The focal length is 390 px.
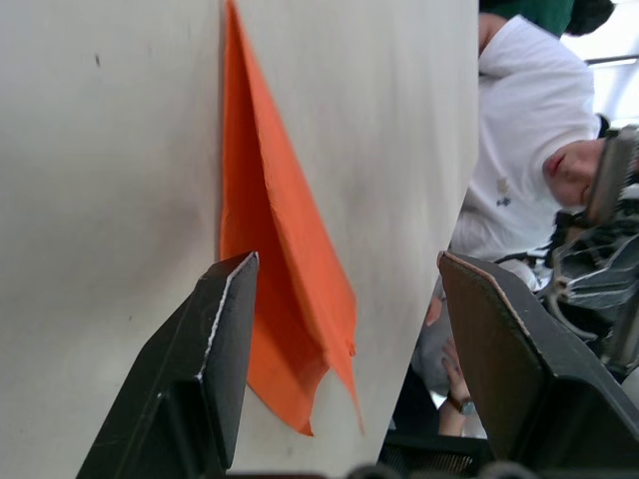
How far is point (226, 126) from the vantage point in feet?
0.38

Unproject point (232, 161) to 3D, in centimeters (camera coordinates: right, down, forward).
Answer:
(-2.6, -2.3, 11.7)

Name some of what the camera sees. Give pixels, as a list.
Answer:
- person (519, 111)
- paper (279, 279)

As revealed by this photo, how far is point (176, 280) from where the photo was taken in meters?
0.10

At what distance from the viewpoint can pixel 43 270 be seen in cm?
7.8

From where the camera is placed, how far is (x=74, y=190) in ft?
0.27

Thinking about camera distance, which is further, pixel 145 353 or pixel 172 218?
pixel 172 218

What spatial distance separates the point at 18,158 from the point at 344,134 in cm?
14.8

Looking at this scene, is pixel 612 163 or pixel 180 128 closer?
pixel 180 128

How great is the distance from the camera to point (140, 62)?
0.299 feet

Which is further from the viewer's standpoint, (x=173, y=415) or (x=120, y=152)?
(x=120, y=152)

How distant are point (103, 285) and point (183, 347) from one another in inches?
1.46

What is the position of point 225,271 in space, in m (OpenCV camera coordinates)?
(-0.019, 0.007, 0.080)

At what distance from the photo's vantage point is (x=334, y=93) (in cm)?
18.5

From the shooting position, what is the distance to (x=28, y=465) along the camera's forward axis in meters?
0.08

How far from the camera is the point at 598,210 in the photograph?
187mm

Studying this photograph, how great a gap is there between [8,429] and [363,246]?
179 millimetres

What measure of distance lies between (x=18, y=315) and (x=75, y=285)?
0.037 feet
